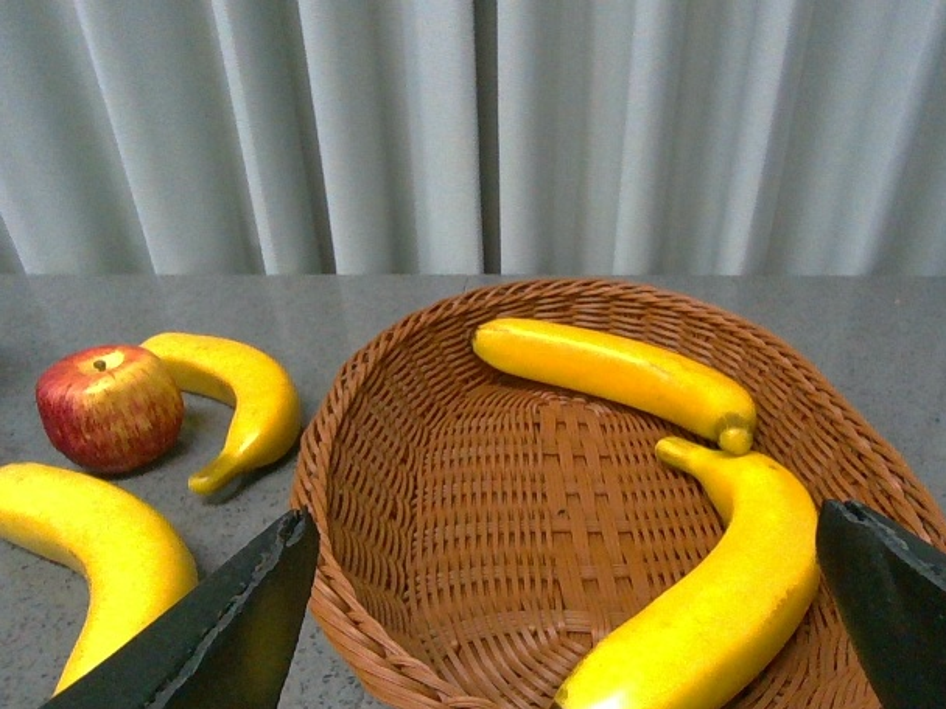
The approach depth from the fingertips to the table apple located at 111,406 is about 21.0 centimetres.
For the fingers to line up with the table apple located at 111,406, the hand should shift 22.2 centimetres left.
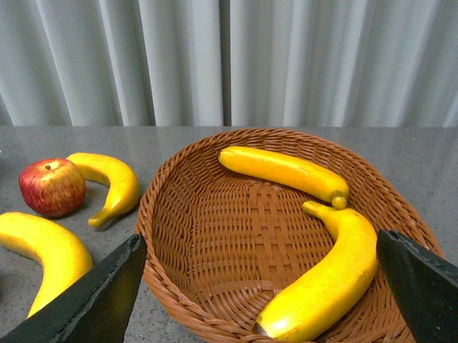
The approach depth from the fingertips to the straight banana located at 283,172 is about 25.4 centimetres.
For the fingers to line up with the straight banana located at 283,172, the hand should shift 6.2 centimetres right.
